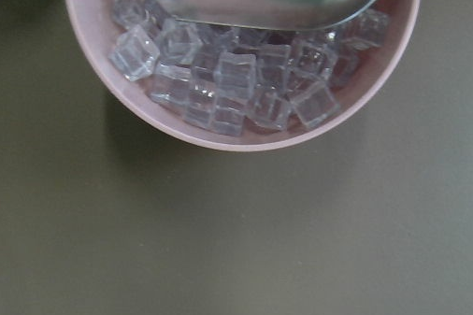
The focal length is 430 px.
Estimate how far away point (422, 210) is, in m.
0.341
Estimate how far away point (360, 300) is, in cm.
34.3
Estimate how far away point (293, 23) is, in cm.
26.1
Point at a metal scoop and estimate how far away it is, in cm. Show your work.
Pixel: (263, 13)
Opposite edges: (172, 14), (356, 14)
Size in pixels = 356 - 172 = 184 px
True size ≈ 11.4 cm
Depth = focal length * true size / size in pixels = 430 * 11.4 / 184 = 26.6 cm
